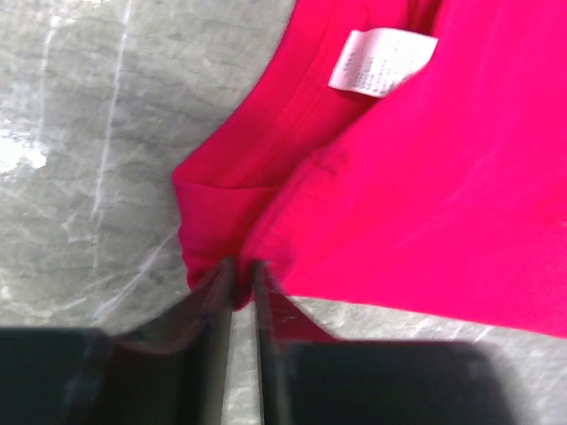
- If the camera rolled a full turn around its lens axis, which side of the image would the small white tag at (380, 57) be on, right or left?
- right
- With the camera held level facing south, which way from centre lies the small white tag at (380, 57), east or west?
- west
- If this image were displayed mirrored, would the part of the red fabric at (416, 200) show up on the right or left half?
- left
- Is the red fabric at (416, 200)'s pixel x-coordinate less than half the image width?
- no
